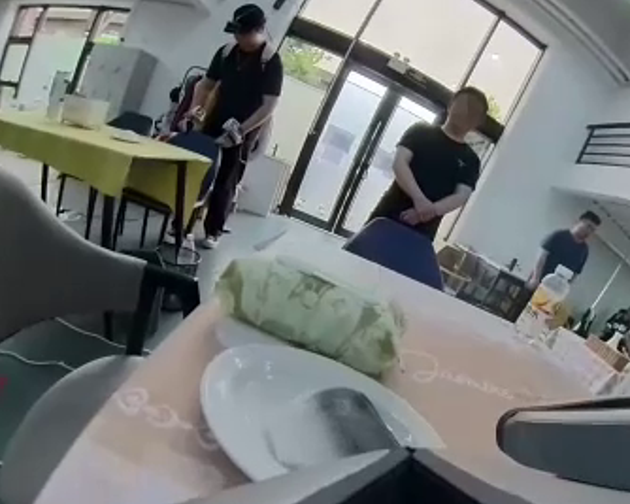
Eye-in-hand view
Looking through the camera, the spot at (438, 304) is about 0.492 m away.
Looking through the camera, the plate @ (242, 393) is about 0.167 m away.
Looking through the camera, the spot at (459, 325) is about 0.425 m away.
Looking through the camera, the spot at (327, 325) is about 0.230 m away.
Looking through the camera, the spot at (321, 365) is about 0.207 m away.
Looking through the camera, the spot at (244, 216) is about 3.679 m away.
